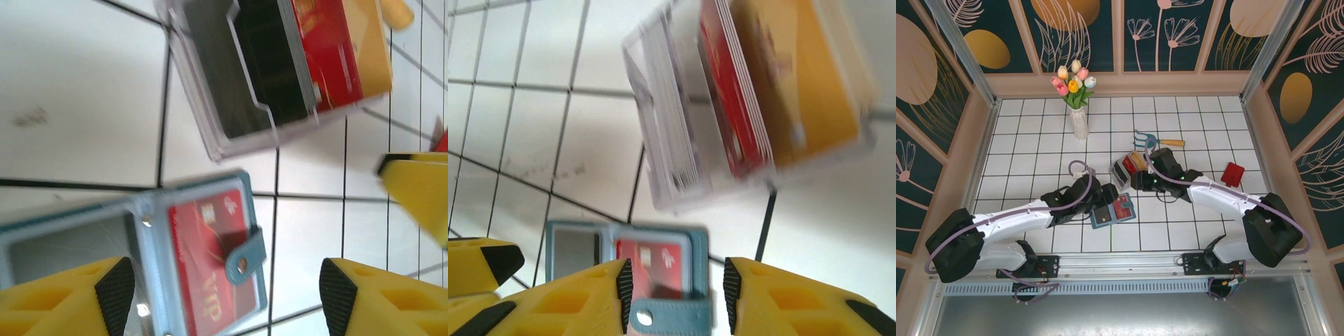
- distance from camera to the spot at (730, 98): 12.1 cm.
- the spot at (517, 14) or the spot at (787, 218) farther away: The spot at (517, 14).
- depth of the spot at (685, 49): 19.8 cm.
